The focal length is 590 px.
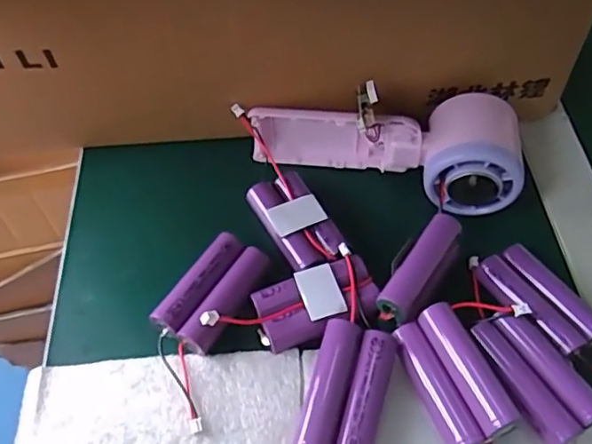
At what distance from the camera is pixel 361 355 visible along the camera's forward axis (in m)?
0.283

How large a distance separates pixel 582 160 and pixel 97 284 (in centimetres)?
32.3

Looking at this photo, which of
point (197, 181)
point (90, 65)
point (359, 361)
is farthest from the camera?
point (197, 181)

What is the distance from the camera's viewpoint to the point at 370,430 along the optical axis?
0.267m

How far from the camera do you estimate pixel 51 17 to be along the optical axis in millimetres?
290

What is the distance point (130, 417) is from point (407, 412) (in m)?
0.136

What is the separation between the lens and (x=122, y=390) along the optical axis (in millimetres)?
296

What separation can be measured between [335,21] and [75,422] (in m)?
0.247

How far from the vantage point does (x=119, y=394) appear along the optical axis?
0.295 meters

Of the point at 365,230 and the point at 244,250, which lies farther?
the point at 365,230

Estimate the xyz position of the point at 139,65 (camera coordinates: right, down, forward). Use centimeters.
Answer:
(-8.7, -8.7, 32.7)

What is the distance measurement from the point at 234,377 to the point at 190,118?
0.168 meters

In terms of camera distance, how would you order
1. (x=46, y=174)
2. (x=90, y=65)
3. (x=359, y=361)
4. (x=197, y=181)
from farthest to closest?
(x=46, y=174) > (x=197, y=181) > (x=90, y=65) > (x=359, y=361)

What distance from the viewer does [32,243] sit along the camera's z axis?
26.46 inches

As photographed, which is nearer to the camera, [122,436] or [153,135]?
[122,436]

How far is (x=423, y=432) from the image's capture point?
0.283 m

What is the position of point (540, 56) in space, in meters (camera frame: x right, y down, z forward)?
(0.150, -0.102, 0.360)

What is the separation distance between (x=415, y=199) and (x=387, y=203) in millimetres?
18

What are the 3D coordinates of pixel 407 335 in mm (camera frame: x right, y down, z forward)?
(57, 58, 299)

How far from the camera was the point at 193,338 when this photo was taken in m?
0.305

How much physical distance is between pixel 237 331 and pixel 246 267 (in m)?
0.037

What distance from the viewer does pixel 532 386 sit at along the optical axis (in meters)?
0.281

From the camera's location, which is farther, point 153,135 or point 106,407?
point 153,135
